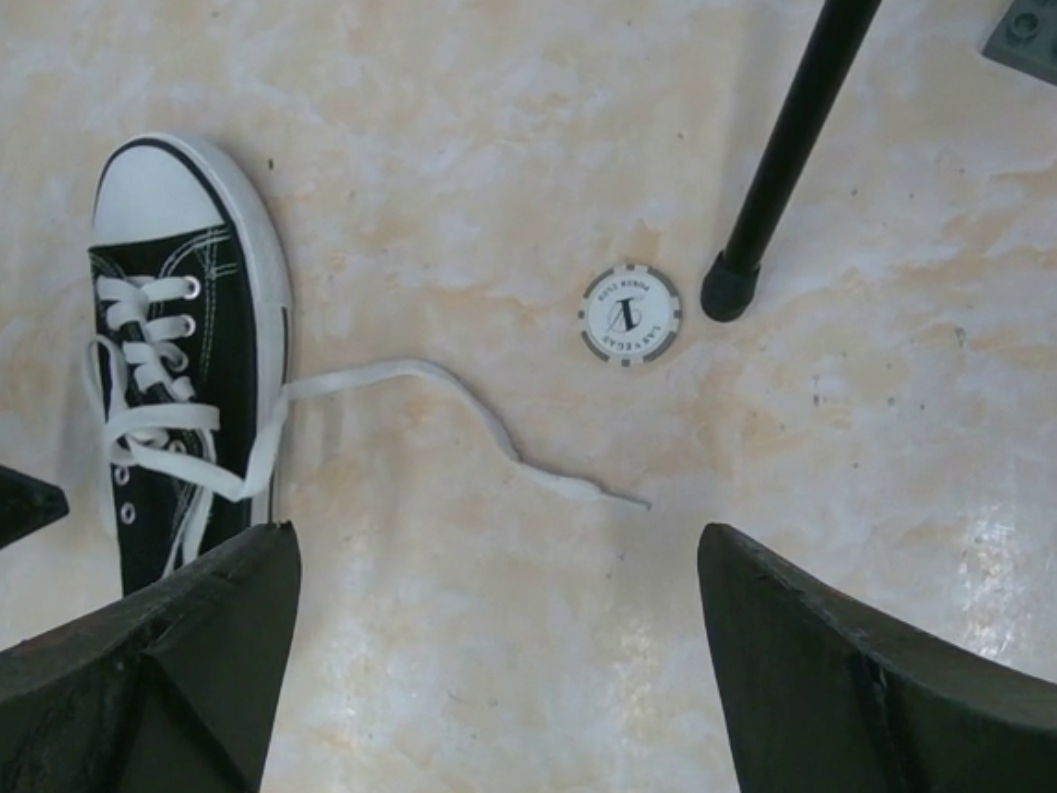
Prompt: So how far away from us is the round grey-and-white token in this picture?
Response: about 0.31 m

Prompt: So how far away from us is the sneaker at (189, 349) in this picture?
Response: about 0.35 m

Prompt: Quick check: width of the round grey-and-white token?
Response: about 0.04 m

Prompt: Estimate the real-world distance between the sneaker at (189, 349) and the round grey-and-white token at (629, 314).
Response: about 0.19 m

